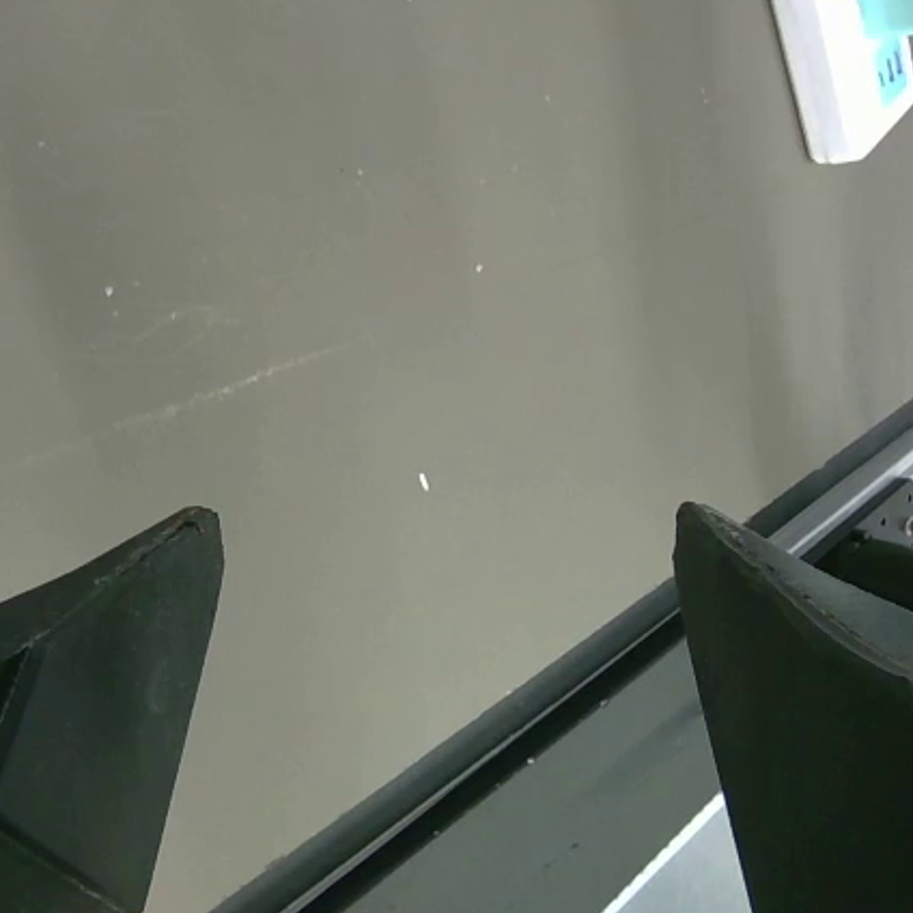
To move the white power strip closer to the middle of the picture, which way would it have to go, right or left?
Left.
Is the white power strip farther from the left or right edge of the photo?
Left.
